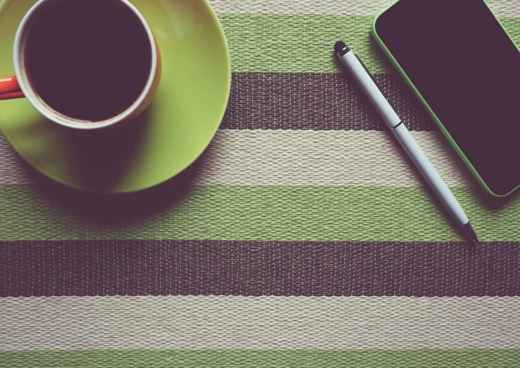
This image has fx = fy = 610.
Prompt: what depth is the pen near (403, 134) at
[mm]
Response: 341 mm

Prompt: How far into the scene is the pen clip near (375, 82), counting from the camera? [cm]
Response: 34.4 cm

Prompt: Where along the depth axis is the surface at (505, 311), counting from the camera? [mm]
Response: 350 mm

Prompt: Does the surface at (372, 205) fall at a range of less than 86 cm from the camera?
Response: yes

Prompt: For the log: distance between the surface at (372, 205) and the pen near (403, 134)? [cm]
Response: 4.3 cm

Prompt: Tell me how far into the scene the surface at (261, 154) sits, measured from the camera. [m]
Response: 0.344 m

